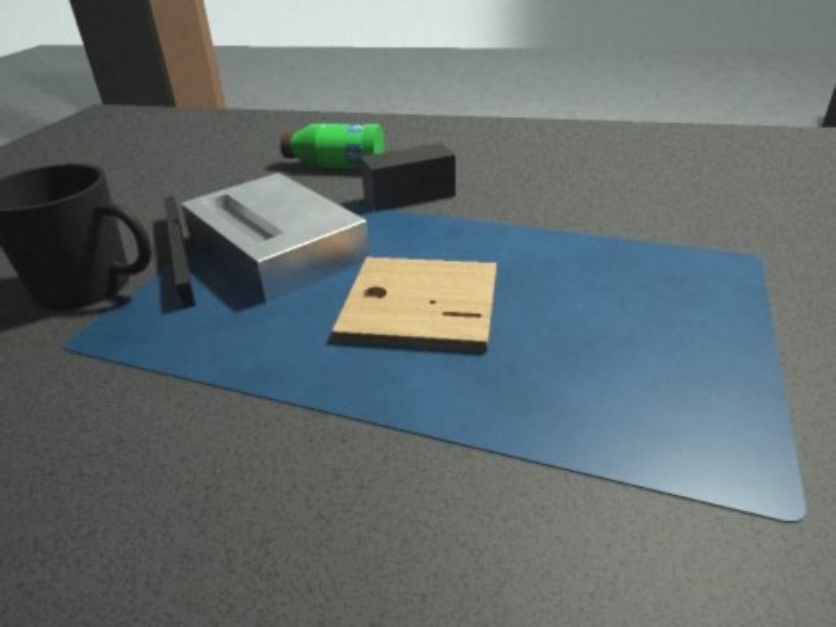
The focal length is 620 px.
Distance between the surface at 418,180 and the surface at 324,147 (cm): 15 cm
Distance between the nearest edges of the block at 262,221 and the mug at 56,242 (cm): 6 cm
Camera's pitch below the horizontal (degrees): 34 degrees
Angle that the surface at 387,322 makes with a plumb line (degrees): 90 degrees
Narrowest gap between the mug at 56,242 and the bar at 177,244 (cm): 2 cm
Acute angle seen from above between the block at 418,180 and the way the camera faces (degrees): 70 degrees
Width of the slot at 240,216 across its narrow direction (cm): 3 cm
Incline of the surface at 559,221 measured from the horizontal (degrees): 1 degree
